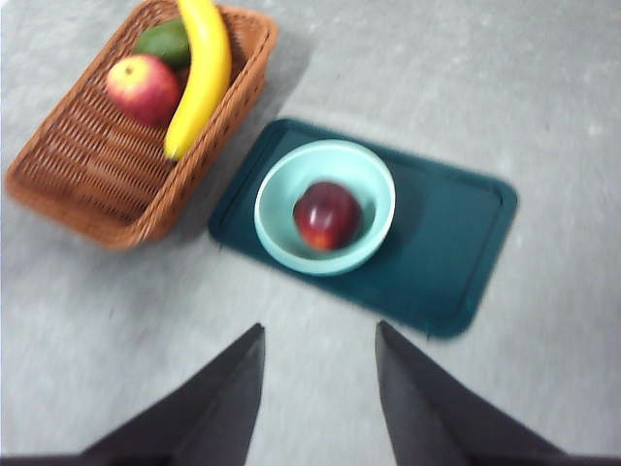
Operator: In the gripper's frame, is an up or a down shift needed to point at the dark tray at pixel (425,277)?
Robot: down
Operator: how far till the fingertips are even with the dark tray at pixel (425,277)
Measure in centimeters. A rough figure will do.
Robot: 24
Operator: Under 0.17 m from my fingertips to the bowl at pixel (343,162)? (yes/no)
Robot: No.
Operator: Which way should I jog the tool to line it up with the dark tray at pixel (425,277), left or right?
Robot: right
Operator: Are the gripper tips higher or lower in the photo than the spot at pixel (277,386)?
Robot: Higher.
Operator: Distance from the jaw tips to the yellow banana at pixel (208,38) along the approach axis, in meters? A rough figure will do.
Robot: 0.37
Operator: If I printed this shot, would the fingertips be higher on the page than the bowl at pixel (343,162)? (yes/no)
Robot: No.
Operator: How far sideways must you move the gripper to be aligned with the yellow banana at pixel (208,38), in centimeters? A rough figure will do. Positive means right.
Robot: -11
